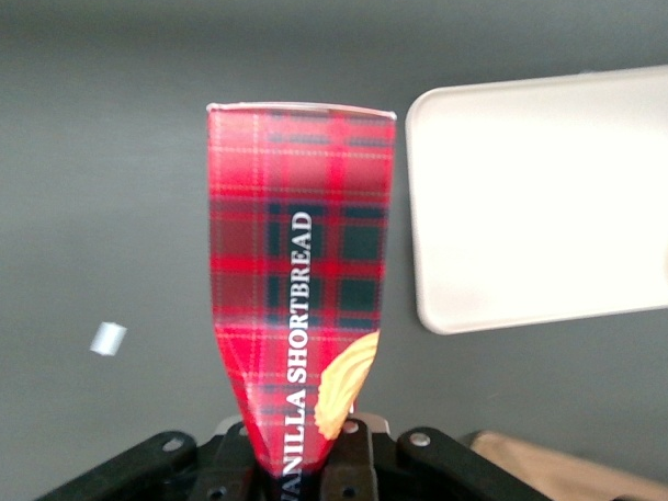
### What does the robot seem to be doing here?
Picking up or moving a packet

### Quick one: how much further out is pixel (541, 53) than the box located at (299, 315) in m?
By about 0.350 m.

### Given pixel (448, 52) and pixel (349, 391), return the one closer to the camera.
Pixel (349, 391) is closer to the camera.

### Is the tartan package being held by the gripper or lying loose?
Held by the gripper

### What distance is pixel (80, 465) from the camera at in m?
Its depth is about 0.489 m.

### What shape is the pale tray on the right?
Rectangular with rounded corners

